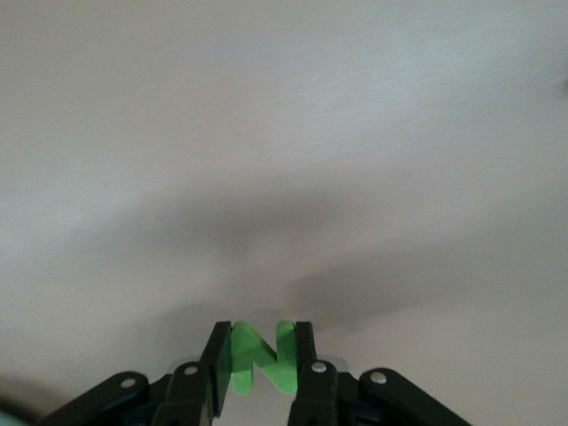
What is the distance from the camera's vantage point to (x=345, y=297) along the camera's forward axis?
192mm

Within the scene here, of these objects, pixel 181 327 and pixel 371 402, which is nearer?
pixel 371 402

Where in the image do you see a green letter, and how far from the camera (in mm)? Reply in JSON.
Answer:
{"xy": [259, 358], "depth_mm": 147}

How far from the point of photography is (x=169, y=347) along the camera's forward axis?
0.206 meters

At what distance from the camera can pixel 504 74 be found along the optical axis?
0.165 meters

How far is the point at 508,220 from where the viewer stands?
0.580 ft

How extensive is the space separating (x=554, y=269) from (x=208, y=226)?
0.612 feet

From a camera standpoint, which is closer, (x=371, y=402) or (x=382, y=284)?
(x=371, y=402)

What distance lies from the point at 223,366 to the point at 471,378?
147mm

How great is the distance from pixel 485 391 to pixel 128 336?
212 millimetres

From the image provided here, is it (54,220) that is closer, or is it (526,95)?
(526,95)

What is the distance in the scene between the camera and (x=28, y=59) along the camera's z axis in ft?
0.601

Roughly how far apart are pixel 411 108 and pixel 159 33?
134 mm

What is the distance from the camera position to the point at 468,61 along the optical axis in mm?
166

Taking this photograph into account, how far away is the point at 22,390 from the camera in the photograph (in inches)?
8.68

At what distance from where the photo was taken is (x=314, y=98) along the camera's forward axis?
17.4cm

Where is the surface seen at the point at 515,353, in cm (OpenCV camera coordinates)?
(12.8, 7.8, 18.9)

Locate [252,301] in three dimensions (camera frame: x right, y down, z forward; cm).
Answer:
(-1.9, 5.0, 19.7)
